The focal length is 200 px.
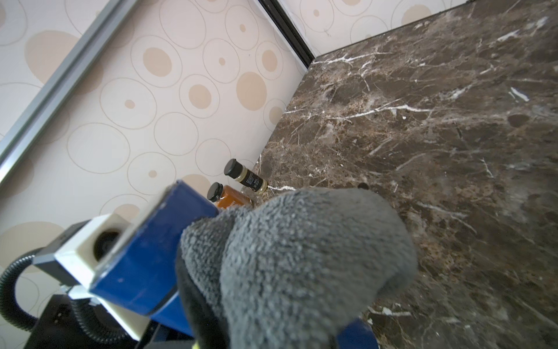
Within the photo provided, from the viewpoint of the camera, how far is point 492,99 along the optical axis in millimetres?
246

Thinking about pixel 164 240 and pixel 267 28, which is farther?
pixel 267 28

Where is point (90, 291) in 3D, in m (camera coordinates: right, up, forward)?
(-0.082, -0.048, 0.085)

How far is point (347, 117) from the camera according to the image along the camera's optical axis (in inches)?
16.08

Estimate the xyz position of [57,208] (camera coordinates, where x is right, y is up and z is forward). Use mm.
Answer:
(-464, -68, 408)

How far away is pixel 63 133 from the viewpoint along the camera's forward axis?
1.290 ft

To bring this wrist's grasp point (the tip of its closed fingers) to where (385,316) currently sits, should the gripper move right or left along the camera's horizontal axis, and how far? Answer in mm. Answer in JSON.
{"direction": "right", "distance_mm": 123}

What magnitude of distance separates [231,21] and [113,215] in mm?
580

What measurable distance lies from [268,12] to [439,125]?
0.55 meters

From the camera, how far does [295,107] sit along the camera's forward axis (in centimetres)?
57.5

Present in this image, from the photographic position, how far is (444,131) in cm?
26.8

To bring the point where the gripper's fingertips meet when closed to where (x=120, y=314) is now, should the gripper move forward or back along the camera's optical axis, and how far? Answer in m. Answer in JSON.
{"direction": "forward", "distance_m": 0.037}

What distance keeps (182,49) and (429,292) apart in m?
0.63

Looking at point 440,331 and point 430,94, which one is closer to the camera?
point 440,331

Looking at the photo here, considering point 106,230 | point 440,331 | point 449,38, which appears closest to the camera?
point 106,230

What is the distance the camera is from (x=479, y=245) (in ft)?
0.65

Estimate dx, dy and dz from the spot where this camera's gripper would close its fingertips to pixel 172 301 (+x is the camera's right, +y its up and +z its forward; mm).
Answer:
(-51, -7, -1)

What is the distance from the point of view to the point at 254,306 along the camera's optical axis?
0.06m

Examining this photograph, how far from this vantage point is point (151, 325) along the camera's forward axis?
0.14 meters

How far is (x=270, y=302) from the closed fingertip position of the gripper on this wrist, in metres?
0.04

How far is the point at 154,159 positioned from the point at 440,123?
58.5 cm

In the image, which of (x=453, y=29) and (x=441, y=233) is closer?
(x=441, y=233)

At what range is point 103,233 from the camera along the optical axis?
123 millimetres

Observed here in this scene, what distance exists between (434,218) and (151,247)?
0.28 metres

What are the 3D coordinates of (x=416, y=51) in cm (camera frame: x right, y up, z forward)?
(25.7, 21.1, 36.2)

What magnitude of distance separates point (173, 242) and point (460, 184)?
0.30 meters

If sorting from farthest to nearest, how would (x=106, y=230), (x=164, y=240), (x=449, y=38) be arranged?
(x=449, y=38)
(x=106, y=230)
(x=164, y=240)
